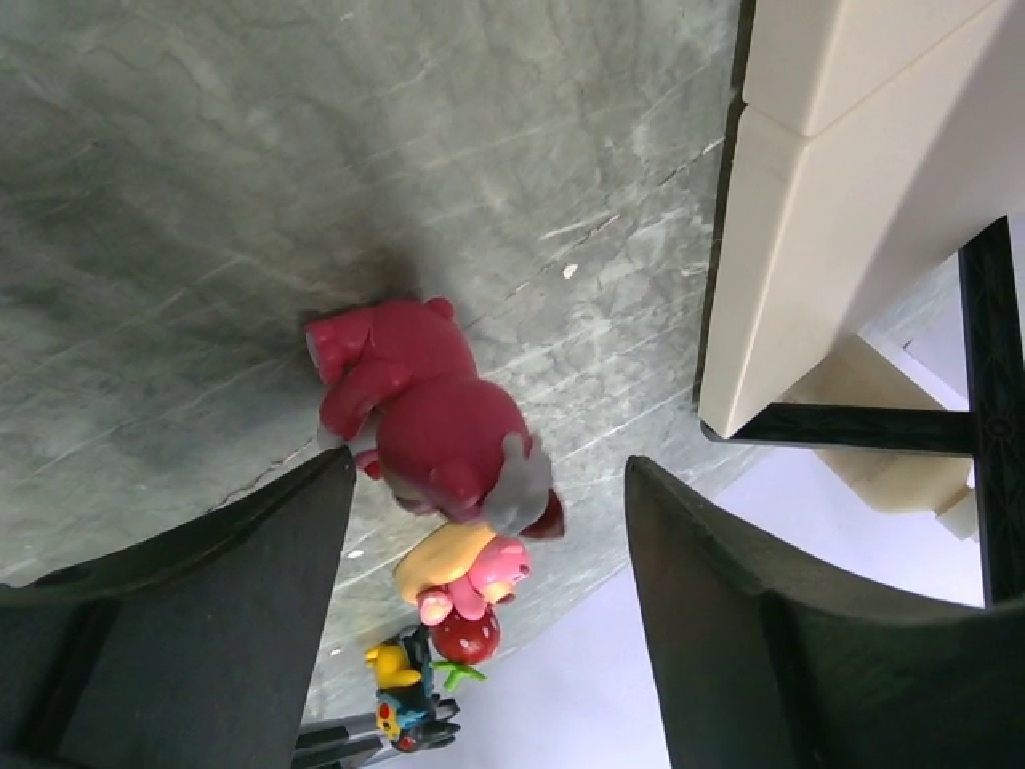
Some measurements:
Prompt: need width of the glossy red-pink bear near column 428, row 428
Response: 5.7 cm or so.

